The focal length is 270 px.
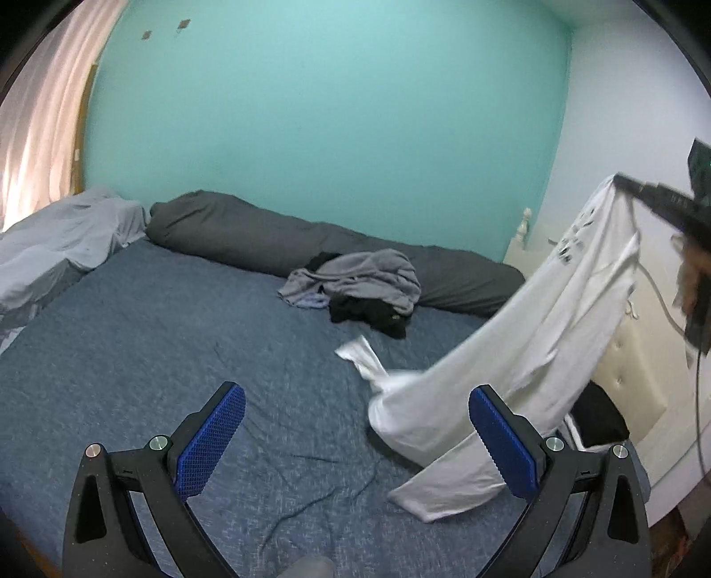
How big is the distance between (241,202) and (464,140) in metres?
1.149

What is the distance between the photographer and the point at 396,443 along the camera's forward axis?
1.526 feet

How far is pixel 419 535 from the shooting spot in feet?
1.145

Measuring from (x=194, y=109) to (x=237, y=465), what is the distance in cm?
151.3

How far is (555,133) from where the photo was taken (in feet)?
3.629

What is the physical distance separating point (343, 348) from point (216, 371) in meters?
0.365

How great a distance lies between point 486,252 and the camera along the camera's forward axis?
57.67 inches

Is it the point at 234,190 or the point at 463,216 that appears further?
the point at 463,216

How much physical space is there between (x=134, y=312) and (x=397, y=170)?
49.37 inches

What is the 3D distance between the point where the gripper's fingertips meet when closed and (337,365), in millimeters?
605

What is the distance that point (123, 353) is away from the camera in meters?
0.477

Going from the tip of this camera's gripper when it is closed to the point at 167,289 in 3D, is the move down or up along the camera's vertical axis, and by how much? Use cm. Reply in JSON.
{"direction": "up", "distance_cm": 8.0}

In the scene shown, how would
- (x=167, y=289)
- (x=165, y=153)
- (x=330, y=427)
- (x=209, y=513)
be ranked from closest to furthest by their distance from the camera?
(x=209, y=513) < (x=330, y=427) < (x=167, y=289) < (x=165, y=153)

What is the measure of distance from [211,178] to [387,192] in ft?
2.942

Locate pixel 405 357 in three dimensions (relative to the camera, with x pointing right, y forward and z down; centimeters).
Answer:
(14.8, 83.0, 16.6)

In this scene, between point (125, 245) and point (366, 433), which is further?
point (125, 245)

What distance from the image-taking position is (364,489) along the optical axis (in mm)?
430

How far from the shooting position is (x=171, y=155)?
3.395ft

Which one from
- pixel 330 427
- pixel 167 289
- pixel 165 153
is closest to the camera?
pixel 330 427

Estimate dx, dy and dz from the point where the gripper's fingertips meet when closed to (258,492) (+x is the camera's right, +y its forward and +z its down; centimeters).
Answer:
(-16.6, 23.1, 28.4)

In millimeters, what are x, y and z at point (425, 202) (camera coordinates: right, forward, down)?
(349, 1318, -515)

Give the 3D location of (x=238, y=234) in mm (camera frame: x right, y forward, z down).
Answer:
(-458, 974, -266)

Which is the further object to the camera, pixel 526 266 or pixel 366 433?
pixel 526 266

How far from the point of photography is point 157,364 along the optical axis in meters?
0.502

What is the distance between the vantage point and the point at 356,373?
2.335 feet

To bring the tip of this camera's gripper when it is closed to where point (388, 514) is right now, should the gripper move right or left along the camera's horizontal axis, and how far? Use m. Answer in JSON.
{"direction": "right", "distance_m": 0.058}

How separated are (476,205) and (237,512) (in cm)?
158.1
